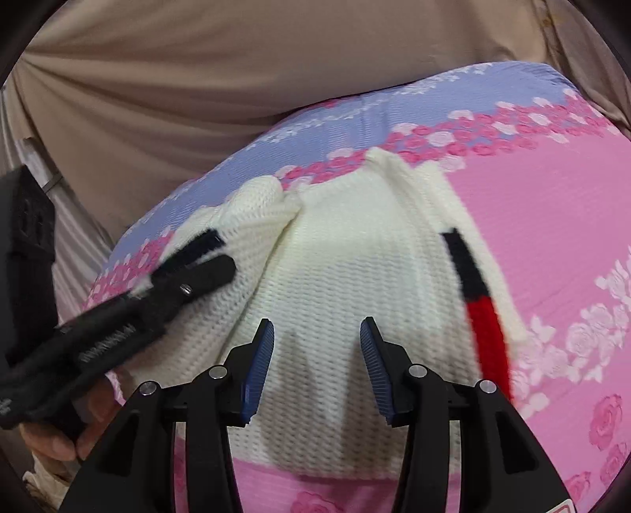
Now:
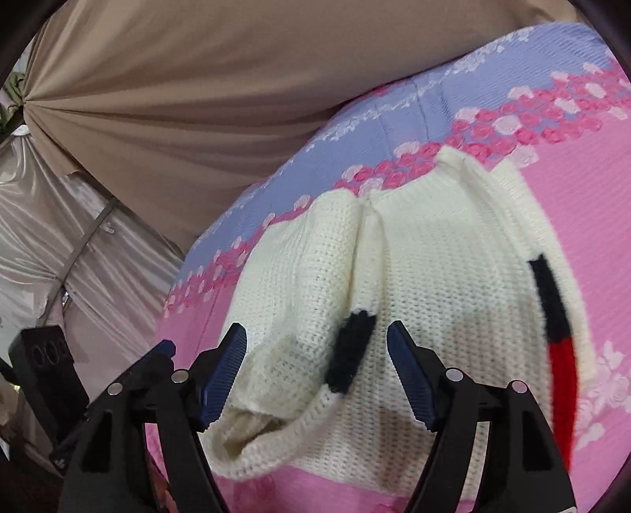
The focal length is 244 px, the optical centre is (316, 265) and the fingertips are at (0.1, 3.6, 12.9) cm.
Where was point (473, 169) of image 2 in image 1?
[398, 165]
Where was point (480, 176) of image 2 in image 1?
[404, 170]
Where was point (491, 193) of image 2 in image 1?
[412, 183]
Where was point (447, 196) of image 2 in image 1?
[370, 188]
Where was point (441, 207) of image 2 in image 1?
[363, 197]
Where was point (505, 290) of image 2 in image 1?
[418, 259]
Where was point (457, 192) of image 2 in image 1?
[380, 185]
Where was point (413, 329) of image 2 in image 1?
[326, 300]
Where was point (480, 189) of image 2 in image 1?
[401, 181]
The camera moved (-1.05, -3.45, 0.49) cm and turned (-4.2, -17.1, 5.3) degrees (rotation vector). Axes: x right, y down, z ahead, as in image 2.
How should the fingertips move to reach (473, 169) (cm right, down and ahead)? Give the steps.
In image 1: (398, 165)
Lens distortion: too large to triangulate
Estimated depth ≈ 15.3 cm
Right of the camera ≈ 12.4 cm
Down from the camera ≈ -7.6 cm
From the fingertips = (right, down, depth) - fingertips = (12.4, -7.6, 15.3) - (0.1, 3.6, 12.9) = (12.3, -11.2, 2.4) cm
Would the fingertips close on that exact spot? no
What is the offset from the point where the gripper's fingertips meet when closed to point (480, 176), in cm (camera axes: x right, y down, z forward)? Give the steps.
In image 1: (404, 170)
Lens distortion: too large to triangulate
Estimated depth ≈ 14.6 cm
Right of the camera ≈ 12.5 cm
Down from the camera ≈ -6.8 cm
From the fingertips = (right, down, depth) - fingertips = (12.5, -6.8, 14.6) - (0.1, 3.6, 12.9) = (12.4, -10.4, 1.7) cm
Would the fingertips close on that exact spot? no
